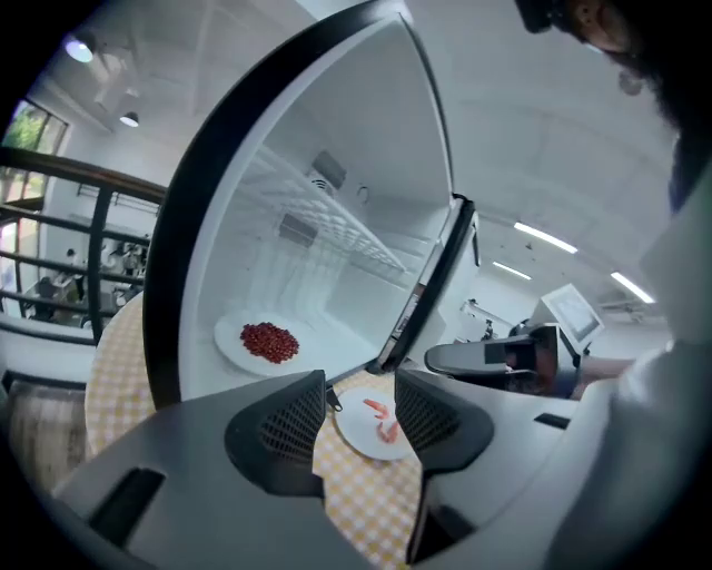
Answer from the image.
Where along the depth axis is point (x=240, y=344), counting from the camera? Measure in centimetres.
19.2 centimetres
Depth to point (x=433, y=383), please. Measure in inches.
3.2 inches
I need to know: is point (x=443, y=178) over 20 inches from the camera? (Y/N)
N
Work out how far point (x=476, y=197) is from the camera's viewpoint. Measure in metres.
2.833 metres
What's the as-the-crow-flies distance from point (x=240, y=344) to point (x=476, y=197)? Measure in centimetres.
419.1 centimetres
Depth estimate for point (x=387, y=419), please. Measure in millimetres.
263 millimetres
